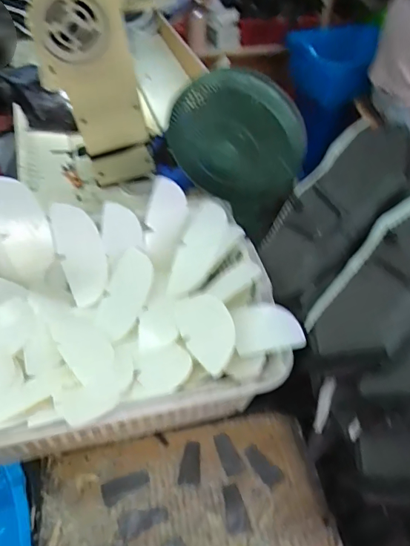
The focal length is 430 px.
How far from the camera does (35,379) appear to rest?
565mm

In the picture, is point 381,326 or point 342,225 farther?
point 342,225

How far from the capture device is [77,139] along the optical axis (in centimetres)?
110.4

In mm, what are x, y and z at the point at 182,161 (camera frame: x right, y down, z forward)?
(-40, -200, 762)

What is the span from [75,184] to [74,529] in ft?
2.343

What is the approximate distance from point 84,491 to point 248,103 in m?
0.579

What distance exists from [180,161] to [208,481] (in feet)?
1.701

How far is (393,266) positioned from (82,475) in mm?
439

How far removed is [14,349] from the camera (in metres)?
0.590

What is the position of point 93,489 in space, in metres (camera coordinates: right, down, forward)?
(-0.135, 0.262, 0.516)

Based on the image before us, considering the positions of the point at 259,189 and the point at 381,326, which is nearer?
the point at 381,326

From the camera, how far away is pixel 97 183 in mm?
946

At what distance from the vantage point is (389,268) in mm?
446

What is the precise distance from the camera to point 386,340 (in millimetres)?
432

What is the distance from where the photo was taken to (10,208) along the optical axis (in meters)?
0.635

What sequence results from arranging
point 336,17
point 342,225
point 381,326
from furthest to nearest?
point 336,17 → point 342,225 → point 381,326

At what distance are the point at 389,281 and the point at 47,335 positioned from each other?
0.466m

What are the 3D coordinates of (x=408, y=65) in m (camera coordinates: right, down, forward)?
(0.640, -0.653, 1.335)

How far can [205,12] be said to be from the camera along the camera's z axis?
1688 millimetres

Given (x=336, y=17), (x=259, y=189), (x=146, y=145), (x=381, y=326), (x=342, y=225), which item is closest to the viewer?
(x=381, y=326)

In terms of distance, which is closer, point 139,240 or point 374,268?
point 374,268

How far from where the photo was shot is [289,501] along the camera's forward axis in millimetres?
506

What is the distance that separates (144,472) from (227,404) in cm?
13.3
